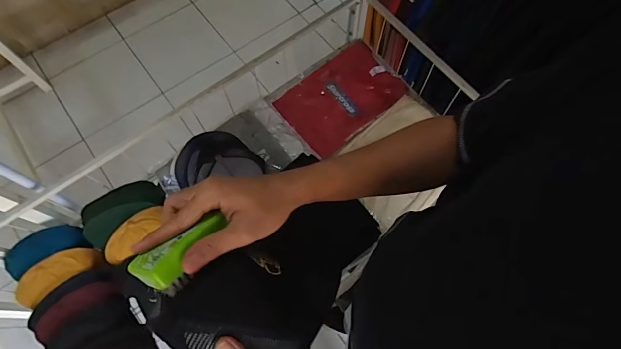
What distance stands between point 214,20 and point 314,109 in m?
1.109

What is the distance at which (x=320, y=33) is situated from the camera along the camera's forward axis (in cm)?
173.2

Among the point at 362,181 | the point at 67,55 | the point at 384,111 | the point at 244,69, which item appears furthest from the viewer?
the point at 67,55

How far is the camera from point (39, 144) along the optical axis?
1.608m

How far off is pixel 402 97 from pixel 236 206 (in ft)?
2.901

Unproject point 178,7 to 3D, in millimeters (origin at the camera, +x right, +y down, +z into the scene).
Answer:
(-705, -894, 2005)

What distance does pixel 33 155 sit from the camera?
1.585m

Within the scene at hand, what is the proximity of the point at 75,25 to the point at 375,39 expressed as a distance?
1.508 metres

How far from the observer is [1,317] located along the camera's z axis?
1133 mm

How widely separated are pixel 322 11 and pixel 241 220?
1.853 m

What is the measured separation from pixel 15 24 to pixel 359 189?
1948mm

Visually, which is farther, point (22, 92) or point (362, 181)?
point (22, 92)

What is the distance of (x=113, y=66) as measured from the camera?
1.798 meters

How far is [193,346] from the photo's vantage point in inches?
12.53

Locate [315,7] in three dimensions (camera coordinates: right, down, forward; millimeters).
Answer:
(28, -882, 1978)

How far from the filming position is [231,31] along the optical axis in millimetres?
1892

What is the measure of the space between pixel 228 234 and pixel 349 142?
2.594ft

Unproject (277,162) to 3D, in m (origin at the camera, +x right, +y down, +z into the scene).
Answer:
(-0.096, -0.033, 1.073)

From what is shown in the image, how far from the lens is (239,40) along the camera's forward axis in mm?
1897

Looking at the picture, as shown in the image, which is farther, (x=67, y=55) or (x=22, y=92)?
(x=67, y=55)

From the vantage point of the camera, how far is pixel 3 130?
5.084 ft

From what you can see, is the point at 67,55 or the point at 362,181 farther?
the point at 67,55

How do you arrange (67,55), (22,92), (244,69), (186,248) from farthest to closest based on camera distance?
1. (67,55)
2. (22,92)
3. (244,69)
4. (186,248)
